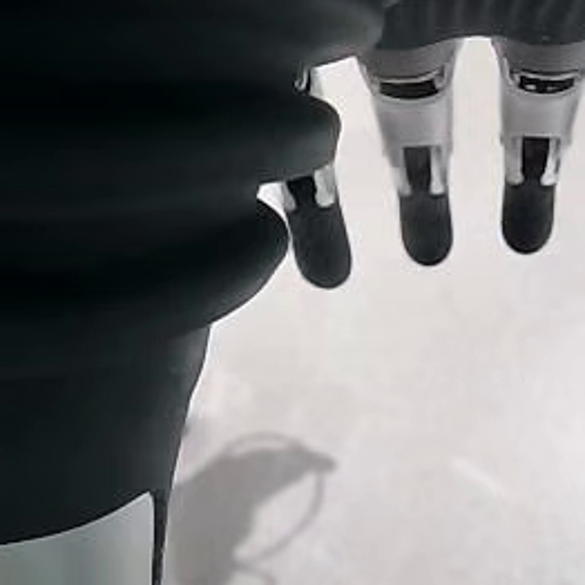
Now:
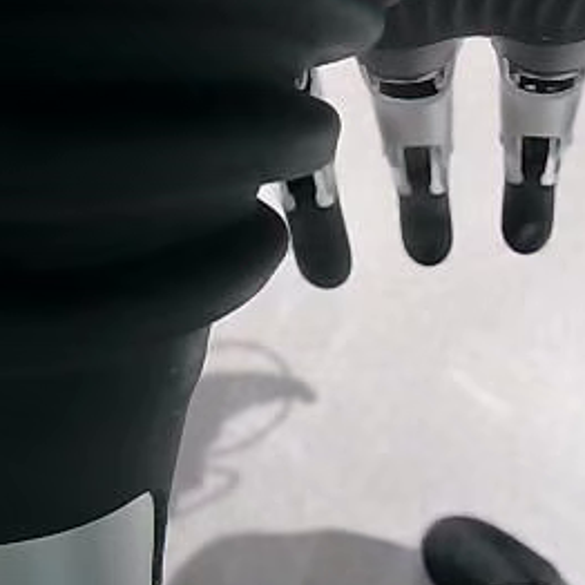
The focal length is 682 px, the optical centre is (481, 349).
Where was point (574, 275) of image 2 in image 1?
[573, 341]
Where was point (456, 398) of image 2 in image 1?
[472, 483]
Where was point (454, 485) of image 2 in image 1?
[481, 572]
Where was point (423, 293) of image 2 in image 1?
[428, 382]
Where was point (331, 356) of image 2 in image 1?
[347, 455]
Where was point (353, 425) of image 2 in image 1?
[375, 521]
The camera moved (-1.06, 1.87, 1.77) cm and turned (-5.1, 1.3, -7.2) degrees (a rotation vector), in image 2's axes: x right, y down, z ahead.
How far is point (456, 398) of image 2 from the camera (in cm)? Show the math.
Same point in image 1: (472, 483)
Lens distortion: small
Without the rotation = (472, 483) rotated by (5.1, -1.3, 7.2) degrees = (444, 418)
Shift in y = 418 - 398 = 20 px
Pixels from centre = 418 - 349 = 69 px
Depth = (focal length * move down - pixels from centre * move ahead) / shift = (682 * 1.87 - 69 * 1.77) / 20 = (1275.34 - 122.13) / 20 = 1153.21 / 20 = 57.7 cm
